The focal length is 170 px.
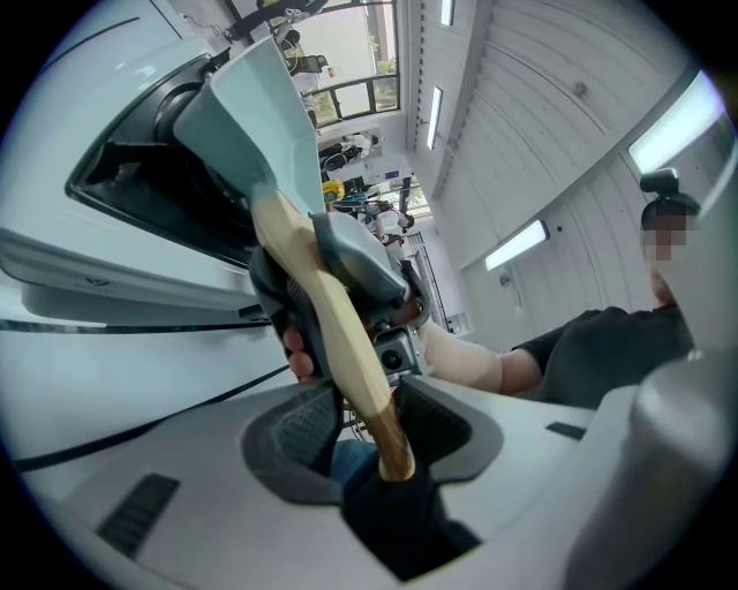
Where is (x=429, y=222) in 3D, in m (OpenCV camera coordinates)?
(1.567, -1.896, 4.287)

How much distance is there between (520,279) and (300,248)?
2.893 metres

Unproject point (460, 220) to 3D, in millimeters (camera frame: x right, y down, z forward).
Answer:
(1851, -1516, 3182)

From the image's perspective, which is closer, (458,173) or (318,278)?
(318,278)

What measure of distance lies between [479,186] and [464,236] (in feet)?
3.780

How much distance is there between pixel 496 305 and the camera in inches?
109.15

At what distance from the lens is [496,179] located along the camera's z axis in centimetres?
181.6

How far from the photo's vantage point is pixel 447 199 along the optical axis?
3396 millimetres

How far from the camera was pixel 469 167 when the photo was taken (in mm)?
2255

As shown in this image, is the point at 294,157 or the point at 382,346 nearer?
the point at 382,346

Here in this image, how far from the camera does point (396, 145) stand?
357.3 centimetres

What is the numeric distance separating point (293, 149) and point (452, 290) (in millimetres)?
4484

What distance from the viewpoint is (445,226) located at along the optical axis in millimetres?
3695

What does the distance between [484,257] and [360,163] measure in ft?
12.386

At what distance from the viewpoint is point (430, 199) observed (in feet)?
12.332

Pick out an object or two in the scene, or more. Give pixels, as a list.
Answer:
- handle (336,324)

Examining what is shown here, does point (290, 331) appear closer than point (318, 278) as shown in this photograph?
No

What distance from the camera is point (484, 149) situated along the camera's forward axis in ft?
5.752
